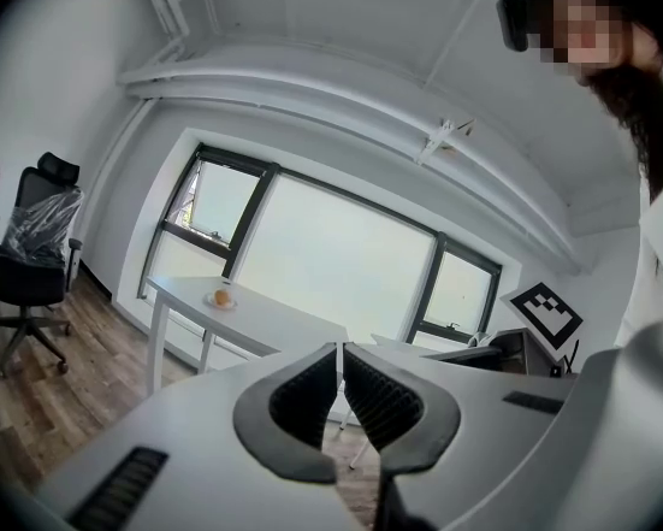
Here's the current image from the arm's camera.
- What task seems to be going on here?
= Unclear; the gripper is empty, perhaps before a pick-up
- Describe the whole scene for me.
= A wide-angle view from behind a gripper shows a white room with a wood-look floor, large dark-framed windows and pipes along the ceiling. A white table by the windows holds a small plate with an orange-brown item on it, and a black office chair stands on the left. A black-and-white square marker is on the right, and part of a person shows in the top right corner.
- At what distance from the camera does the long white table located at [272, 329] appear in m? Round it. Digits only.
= 0.7
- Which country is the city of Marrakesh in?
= Marrakesh is in Morocco.
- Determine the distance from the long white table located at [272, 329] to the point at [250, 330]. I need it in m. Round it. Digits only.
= 0.1
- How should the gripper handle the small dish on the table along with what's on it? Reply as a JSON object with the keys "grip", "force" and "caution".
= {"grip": "hold the dish by its rim", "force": "gentle", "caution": "keep it level so the item on top does not roll off"}
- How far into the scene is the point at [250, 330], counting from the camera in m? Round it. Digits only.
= 0.6
